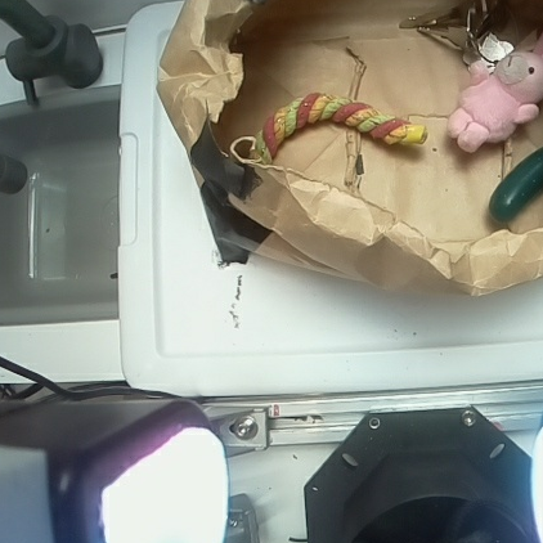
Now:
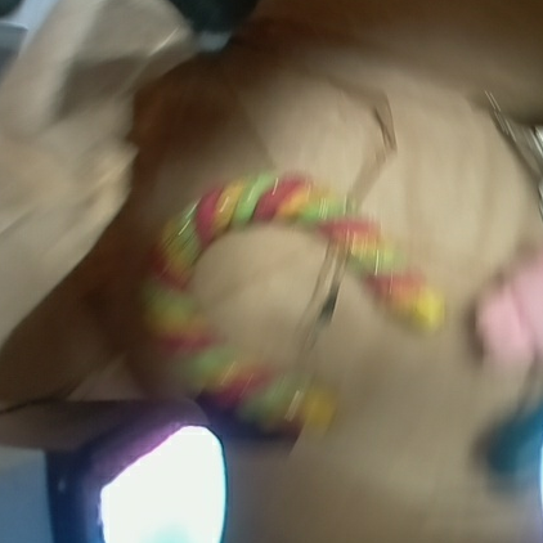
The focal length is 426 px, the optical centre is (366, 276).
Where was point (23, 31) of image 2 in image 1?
[112, 88]
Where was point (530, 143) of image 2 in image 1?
[445, 33]
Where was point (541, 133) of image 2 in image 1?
[448, 25]
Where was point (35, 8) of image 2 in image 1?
[114, 73]
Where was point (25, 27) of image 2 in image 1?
[112, 86]
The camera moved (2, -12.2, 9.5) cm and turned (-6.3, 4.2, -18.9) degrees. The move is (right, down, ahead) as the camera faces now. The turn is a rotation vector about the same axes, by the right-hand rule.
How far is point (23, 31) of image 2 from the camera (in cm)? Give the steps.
Same point in image 1: (112, 88)
Lens distortion: too large to triangulate
Estimated depth ≈ 20.9 cm
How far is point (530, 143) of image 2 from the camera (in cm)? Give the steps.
Same point in image 1: (445, 33)
Lens distortion: too large to triangulate
Estimated depth ≈ 19.4 cm
